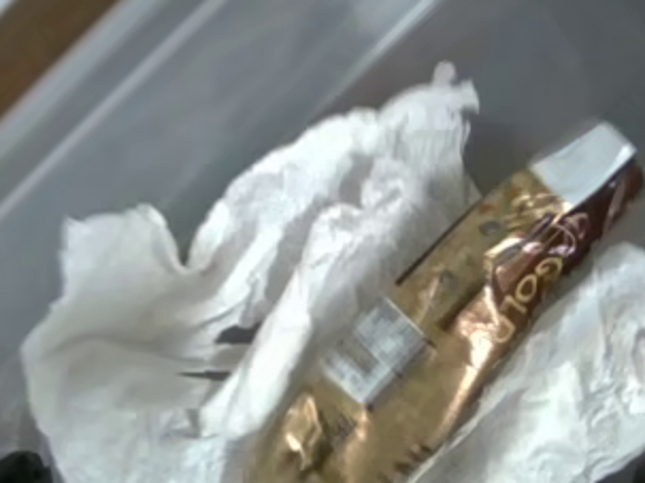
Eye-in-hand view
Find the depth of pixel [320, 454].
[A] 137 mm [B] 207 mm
B
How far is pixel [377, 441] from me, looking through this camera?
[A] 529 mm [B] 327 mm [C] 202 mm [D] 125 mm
C
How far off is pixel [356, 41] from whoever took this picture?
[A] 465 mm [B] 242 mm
B
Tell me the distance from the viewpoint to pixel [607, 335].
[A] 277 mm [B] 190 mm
B
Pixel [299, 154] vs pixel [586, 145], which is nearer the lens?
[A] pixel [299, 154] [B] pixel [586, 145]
B
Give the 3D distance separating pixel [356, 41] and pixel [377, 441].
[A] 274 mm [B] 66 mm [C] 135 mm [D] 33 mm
C
